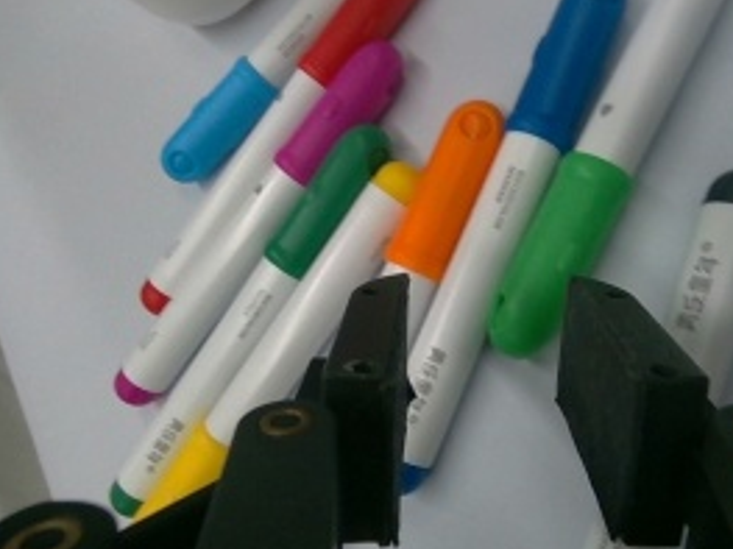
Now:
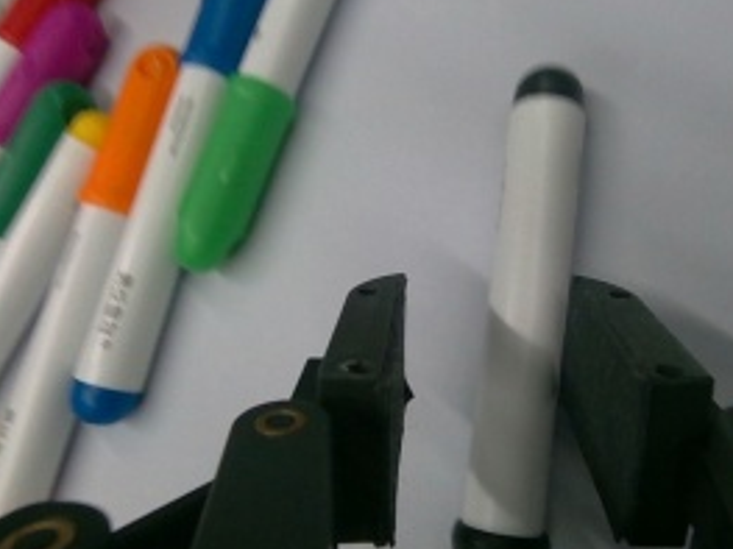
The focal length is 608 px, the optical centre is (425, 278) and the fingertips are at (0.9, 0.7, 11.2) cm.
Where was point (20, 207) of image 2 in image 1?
[321, 252]
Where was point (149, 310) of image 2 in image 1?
[452, 386]
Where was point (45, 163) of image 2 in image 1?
[349, 210]
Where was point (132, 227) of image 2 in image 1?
[444, 297]
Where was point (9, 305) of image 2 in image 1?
[300, 348]
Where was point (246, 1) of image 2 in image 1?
[582, 68]
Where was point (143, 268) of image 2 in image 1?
[455, 346]
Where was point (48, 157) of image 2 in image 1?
[353, 205]
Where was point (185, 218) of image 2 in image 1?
[509, 301]
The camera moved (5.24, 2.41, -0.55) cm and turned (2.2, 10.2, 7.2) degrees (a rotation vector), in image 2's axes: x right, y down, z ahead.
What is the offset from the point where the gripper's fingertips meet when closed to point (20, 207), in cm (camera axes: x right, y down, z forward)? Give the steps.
Same point in image 1: (321, 252)
Lens distortion: small
Without the rotation = (321, 252) rotated by (-2.2, -10.2, -7.2) degrees = (204, 296)
Disparity in x = 204 − 20 = 184 px
Pixels from centre = 204 − 425 = -221 px
Depth = (focal length × move right − pixels from centre × move ahead) ÷ disparity = (608 × 5.24 − (-221) × (-0.55)) ÷ 184 = (3185.92 − 121.55) ÷ 184 = 3064.37 ÷ 184 = 16.7 cm
Right of the camera = (x − centre x) × depth ÷ focal length = (20 − 425) × 16.7 ÷ 608 = -11.1 cm
Down from the camera = (y − centre y) × depth ÷ focal length = (207 − 278) × 16.7 ÷ 608 = -2.0 cm
From the fingertips = (right, down, depth) − fingertips = (-11.1, -2.0, 16.7) − (0.9, 0.7, 11.2) = (-12.0, -2.7, 5.5) cm
If I closed now, would that point be between the fingertips? no
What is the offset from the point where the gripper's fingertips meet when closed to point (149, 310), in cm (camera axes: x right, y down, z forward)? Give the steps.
Same point in image 1: (452, 386)
Lens distortion: small
Without the rotation = (452, 386) rotated by (-2.2, -10.2, -7.2) degrees = (358, 414)
Disparity in x = 358 − 149 = 209 px
Pixels from centre = 358 − 425 = -67 px
Depth = (focal length × move right − pixels from centre × move ahead) ÷ disparity = (608 × 5.24 − (-67) × (-0.55)) ÷ 209 = (3185.92 − 36.85) ÷ 209 = 3149.07 ÷ 209 = 15.1 cm
Right of the camera = (x − centre x) × depth ÷ focal length = (149 − 425) × 15.1 ÷ 608 = -6.9 cm
Down from the camera = (y − centre y) × depth ÷ focal length = (310 − 278) × 15.1 ÷ 608 = 0.8 cm
From the fingertips = (right, down, depth) − fingertips = (-6.9, 0.8, 15.1) − (0.9, 0.7, 11.2) = (-7.8, 0.1, 3.9) cm
If I closed now, would that point be between the fingertips? no
